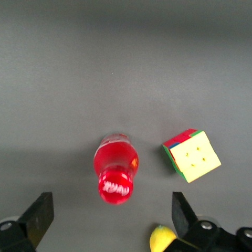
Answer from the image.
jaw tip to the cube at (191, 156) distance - 17.1 centimetres
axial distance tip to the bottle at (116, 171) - 0.7 centimetres
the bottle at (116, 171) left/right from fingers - right by 0.4 centimetres
